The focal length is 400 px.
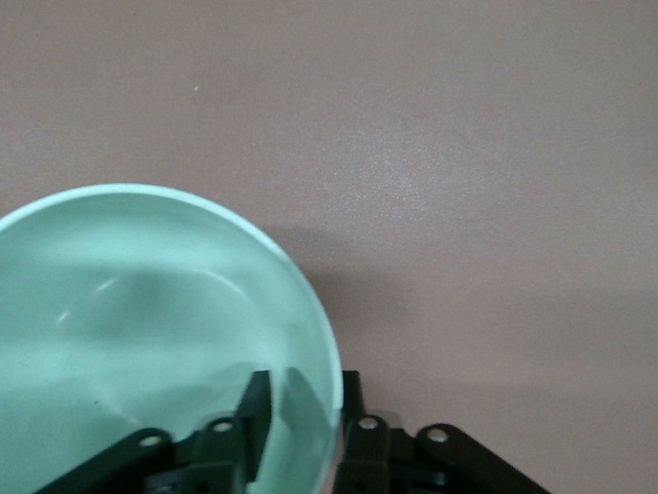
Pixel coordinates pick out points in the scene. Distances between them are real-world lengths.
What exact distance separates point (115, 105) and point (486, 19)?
0.527 feet

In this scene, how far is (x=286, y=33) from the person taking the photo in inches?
6.48

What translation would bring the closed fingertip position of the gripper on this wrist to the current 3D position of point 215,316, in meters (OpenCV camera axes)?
(-0.038, -0.031, 0.002)

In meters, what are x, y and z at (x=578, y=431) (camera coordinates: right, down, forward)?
(0.109, 0.081, 0.175)

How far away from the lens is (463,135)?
0.560 ft

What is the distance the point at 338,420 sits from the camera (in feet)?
0.430

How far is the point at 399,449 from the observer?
4.39 inches

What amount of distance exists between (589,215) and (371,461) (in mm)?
147

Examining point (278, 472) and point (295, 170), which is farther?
point (295, 170)

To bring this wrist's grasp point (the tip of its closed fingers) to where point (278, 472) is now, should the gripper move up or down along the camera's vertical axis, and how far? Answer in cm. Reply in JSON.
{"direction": "down", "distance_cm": 2.3}

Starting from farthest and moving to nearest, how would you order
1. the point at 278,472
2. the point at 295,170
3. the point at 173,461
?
the point at 295,170 → the point at 278,472 → the point at 173,461

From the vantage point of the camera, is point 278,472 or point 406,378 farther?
point 406,378

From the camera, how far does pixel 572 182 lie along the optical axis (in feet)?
0.569

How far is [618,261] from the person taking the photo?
175 millimetres

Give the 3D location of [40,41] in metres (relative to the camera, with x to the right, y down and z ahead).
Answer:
(-0.117, -0.083, 0.159)

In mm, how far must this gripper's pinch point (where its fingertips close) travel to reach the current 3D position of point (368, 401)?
28

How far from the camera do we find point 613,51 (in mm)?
173

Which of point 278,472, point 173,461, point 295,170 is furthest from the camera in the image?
point 295,170

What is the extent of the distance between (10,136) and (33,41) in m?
0.039

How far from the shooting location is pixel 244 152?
6.52 inches

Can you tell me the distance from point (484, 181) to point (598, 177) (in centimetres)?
5.2

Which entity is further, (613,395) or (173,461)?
(613,395)

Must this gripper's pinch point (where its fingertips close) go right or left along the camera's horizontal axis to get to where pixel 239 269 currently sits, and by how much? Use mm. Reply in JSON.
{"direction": "left", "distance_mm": 26}

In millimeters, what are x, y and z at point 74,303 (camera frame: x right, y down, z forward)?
(-102, 22, 157)

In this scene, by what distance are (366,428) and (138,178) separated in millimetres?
132

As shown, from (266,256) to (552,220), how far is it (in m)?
0.125

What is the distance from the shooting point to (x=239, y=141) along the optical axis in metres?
0.165
